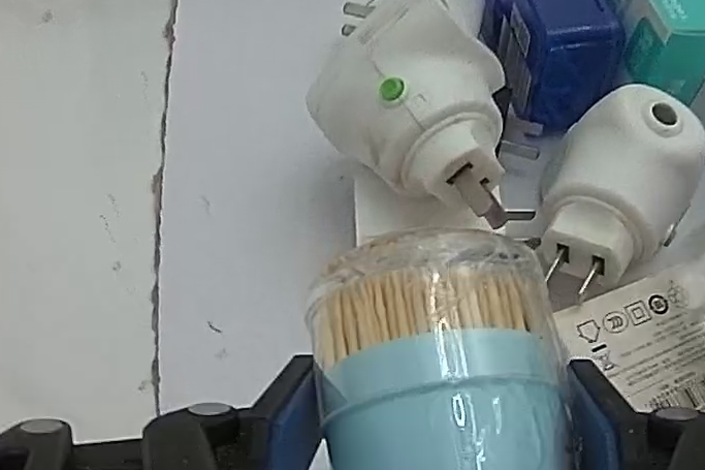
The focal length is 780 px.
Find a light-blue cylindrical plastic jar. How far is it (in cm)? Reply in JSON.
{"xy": [445, 401], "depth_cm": 12.1}
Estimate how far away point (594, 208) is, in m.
0.232
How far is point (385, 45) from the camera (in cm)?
23.7
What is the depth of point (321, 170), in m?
0.254
